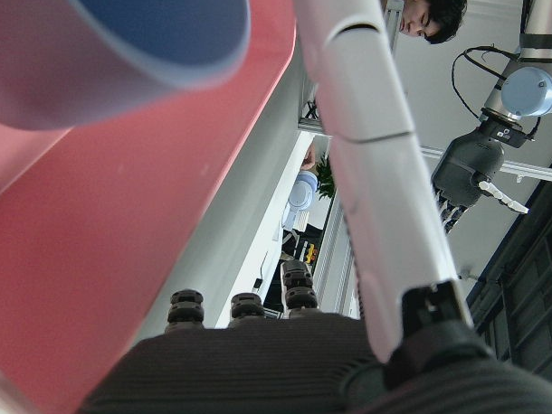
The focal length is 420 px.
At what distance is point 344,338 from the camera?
0.309 feet

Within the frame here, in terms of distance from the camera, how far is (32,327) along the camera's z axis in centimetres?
17.1

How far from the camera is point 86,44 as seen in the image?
11.7 centimetres

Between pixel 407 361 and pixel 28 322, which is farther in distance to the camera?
pixel 28 322

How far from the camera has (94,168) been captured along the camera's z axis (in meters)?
0.230

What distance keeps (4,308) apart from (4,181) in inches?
3.01

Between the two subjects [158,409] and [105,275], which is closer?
[158,409]

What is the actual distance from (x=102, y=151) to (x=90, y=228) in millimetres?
53

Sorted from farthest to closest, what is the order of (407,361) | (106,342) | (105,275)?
(105,275), (106,342), (407,361)

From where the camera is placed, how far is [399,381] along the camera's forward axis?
72 millimetres

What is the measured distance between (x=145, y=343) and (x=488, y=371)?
0.074 metres

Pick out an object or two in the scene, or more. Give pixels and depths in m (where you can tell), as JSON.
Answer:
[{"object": "box floor", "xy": [100, 261], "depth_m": 0.195}, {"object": "cup", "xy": [100, 45]}]

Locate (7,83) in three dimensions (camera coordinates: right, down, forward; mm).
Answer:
(-89, -41, 139)

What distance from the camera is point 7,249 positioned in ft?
0.645

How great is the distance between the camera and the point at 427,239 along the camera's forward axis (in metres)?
0.075

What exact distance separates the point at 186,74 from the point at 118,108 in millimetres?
36

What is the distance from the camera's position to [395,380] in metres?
0.073

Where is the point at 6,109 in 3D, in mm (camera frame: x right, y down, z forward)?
(-100, -36, 155)
